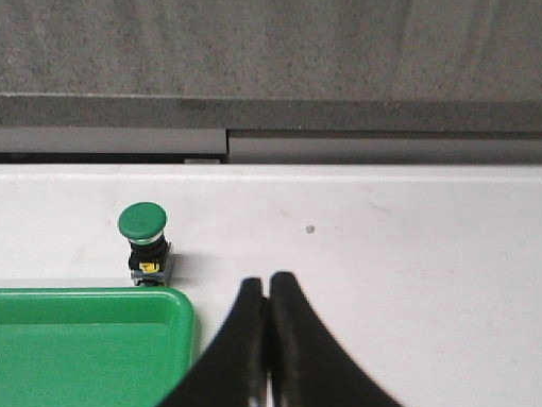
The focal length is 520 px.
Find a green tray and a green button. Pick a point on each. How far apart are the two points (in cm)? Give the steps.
Green tray: at (27, 361), depth ≈ 41.5 cm
Green button: at (142, 220), depth ≈ 42.1 cm
Offset in the image plane ≈ 14.2 cm
Depth offset = 42.1 - 41.5 = 0.6 cm
Straight-line distance = sqrt(offset in the image plane^2 + depth offset^2) = sqrt(14.2^2 + 0.6^2) = 14.2 cm
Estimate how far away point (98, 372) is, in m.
0.410
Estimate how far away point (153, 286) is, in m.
0.454
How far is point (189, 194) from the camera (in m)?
0.548
